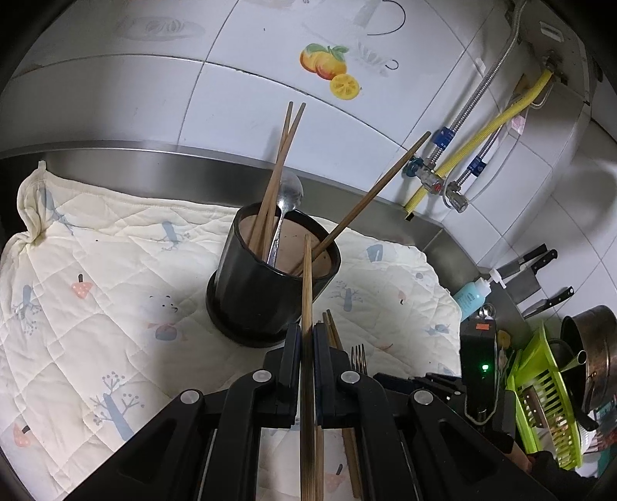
Input: Relative to the camera, is pixel [393, 225] nearer than pixel [284, 408]?
1. Yes
2. No
Output: 2
Input: Which one is more distant from the lens: pixel [291, 196] or pixel [270, 421]?
1. pixel [291, 196]
2. pixel [270, 421]
Output: 1
Input: Which lies at the greater depth: pixel [169, 242] or pixel [381, 195]?
1. pixel [381, 195]
2. pixel [169, 242]
Output: 1
